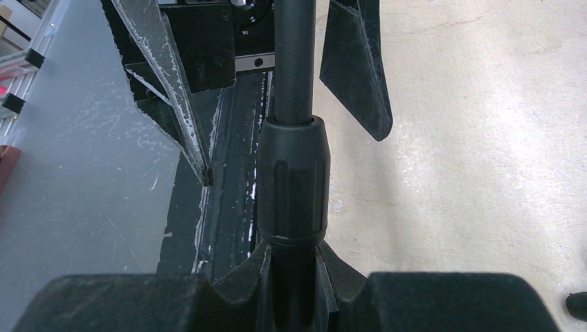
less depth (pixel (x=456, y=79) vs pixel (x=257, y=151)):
Pixel (x=257, y=151).
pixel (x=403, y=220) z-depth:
10.7 inches.
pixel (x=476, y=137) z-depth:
11.0 inches.
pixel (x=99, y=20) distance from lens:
23.5 inches.
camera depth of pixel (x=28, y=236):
16.6 inches.
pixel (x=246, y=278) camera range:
3.4 inches.
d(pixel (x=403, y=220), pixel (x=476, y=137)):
4.1 inches.
